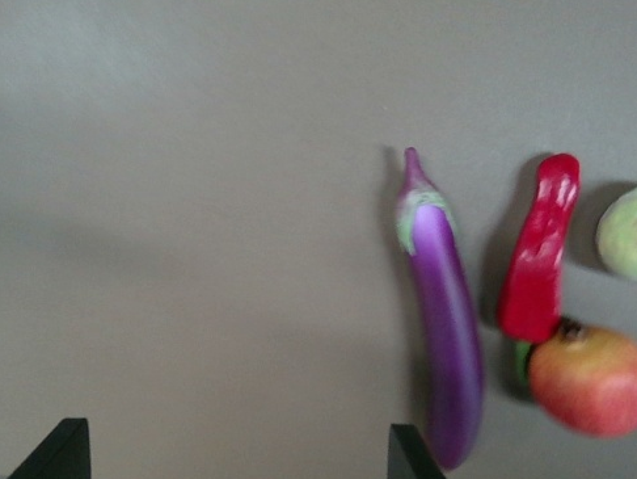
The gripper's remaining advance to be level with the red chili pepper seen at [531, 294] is 200 mm.
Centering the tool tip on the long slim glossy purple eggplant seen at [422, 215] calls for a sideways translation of 113 mm to the right.
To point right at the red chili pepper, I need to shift 196 mm to the right and 20 mm up.
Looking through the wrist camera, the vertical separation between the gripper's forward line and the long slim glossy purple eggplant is 76 mm up.
